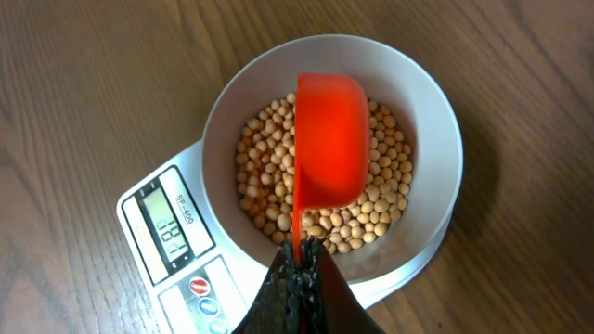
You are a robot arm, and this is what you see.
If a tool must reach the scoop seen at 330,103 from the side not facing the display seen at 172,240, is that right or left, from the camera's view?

Right.

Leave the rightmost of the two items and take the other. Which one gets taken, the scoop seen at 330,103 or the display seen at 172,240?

The display.

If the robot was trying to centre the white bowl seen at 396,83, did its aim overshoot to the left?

Yes.

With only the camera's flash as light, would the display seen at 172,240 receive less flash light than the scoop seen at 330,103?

Yes.

